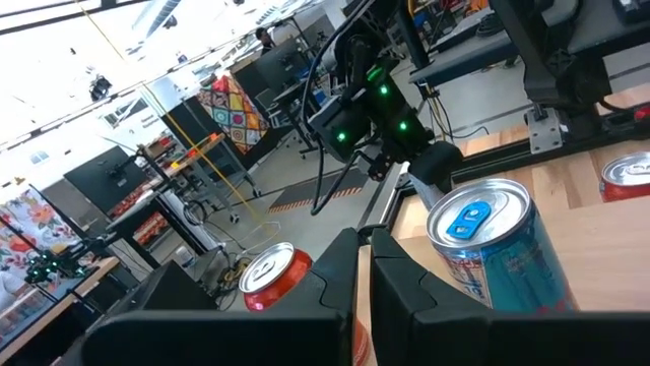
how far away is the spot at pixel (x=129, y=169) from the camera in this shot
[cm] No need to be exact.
~301 cm.

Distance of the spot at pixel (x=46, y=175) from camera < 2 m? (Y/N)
N.

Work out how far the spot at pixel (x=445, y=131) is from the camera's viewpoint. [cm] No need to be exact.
~125 cm.

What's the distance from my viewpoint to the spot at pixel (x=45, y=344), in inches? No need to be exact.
~84 in.

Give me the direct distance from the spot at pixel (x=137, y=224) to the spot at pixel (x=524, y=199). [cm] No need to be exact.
~341 cm.

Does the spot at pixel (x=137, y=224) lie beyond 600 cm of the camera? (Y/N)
N.

